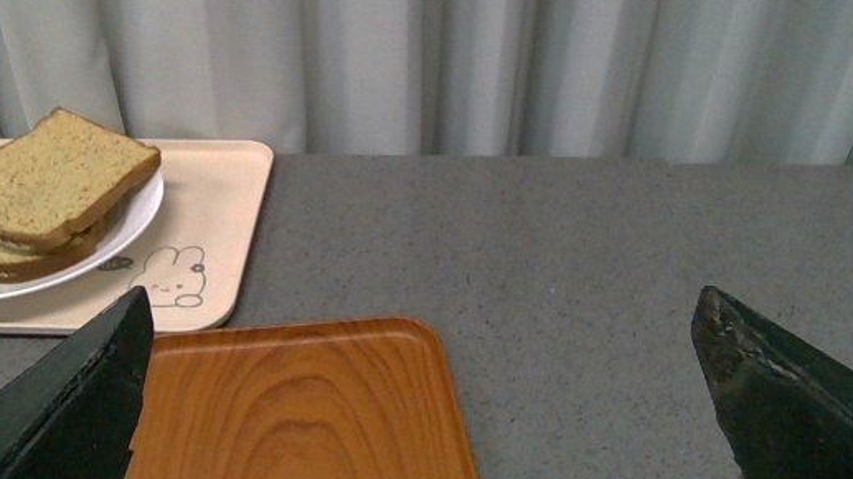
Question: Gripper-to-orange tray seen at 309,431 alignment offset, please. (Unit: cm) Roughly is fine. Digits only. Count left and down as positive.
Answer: [4, 28]

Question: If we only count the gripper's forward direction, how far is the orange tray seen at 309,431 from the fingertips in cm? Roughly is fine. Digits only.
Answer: 19

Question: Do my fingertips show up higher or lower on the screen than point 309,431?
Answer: higher

